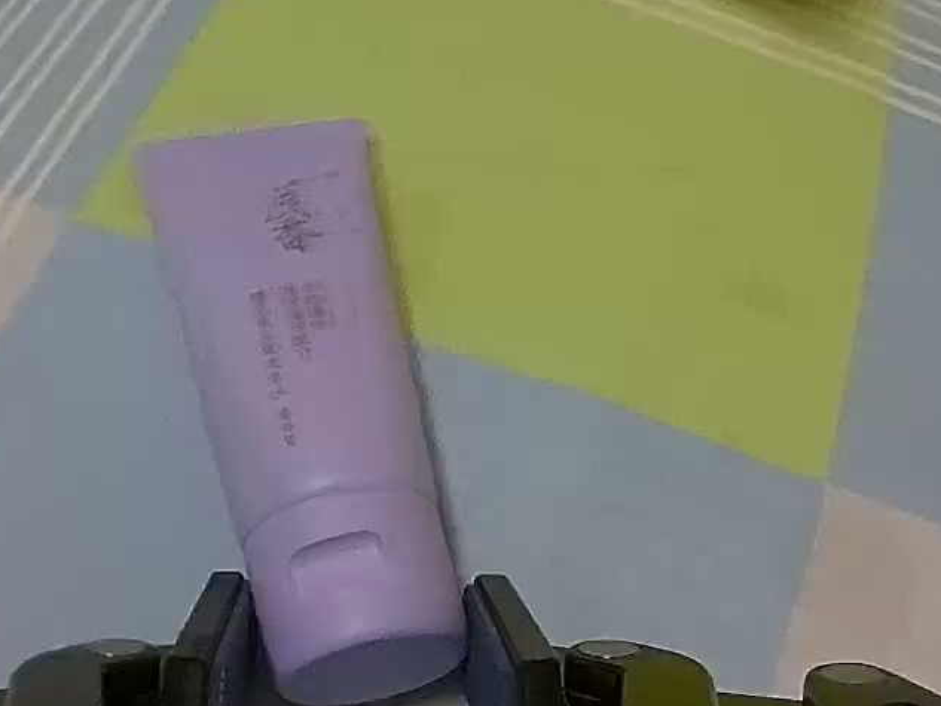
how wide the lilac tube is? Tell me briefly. About 0.029 m.
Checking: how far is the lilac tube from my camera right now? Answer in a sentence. It's about 0.149 m away.
